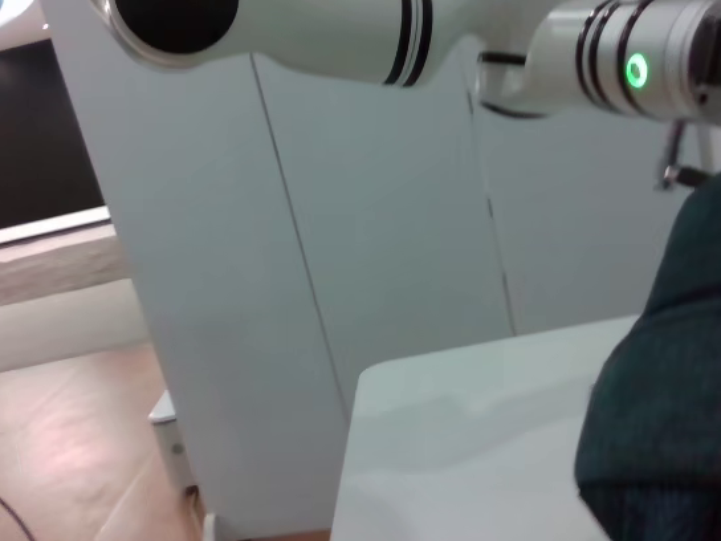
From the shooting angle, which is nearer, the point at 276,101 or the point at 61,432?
the point at 276,101

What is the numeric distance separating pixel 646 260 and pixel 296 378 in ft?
2.357

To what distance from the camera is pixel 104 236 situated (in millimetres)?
3916

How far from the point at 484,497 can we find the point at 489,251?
101.1 cm

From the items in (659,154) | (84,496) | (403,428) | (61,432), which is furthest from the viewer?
(61,432)

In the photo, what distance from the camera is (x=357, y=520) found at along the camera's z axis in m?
0.501

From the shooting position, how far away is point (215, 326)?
1.640 metres

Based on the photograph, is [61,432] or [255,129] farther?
[61,432]

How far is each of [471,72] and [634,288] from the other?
1.608 feet

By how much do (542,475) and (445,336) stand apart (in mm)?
1041

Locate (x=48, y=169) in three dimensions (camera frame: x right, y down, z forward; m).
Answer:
(-1.330, -0.432, 3.463)

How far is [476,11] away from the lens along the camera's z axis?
1.506ft

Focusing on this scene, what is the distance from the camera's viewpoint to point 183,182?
1545mm

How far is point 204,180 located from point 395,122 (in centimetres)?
38.9

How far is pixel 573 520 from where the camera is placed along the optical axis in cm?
46.1

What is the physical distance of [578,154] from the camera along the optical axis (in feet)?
4.571

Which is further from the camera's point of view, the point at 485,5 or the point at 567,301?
the point at 567,301

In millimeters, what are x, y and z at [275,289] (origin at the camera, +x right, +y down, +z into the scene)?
(-170, 38, 1593)

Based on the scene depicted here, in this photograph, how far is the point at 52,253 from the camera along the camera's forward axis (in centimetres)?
390.1

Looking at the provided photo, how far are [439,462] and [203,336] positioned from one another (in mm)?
1161

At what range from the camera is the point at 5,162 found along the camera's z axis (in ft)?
11.431

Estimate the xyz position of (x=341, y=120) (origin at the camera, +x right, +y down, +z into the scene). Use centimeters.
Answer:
(-3.4, -26.7, 142.8)

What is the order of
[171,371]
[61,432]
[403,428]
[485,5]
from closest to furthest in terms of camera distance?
1. [485,5]
2. [403,428]
3. [171,371]
4. [61,432]
